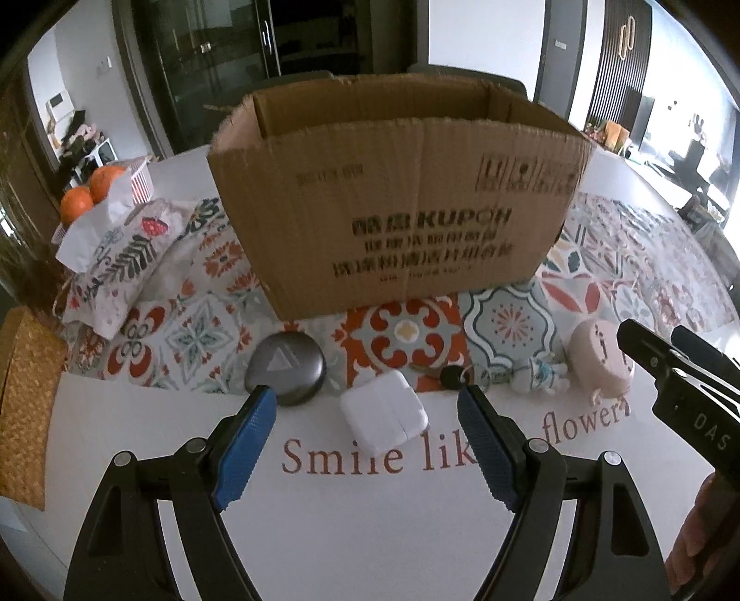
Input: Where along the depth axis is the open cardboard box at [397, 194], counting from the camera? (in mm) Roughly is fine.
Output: 141 mm
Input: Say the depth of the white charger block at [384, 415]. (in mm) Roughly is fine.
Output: 158 mm
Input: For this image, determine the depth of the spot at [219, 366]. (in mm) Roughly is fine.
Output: 210 mm
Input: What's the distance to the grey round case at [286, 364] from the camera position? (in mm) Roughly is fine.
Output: 180 mm
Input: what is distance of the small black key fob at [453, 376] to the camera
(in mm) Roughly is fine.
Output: 193 mm
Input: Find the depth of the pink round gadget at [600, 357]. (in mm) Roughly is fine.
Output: 156 mm
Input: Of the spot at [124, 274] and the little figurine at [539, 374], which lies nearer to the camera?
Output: The little figurine at [539, 374]
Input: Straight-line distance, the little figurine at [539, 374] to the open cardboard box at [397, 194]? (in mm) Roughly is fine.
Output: 150 mm
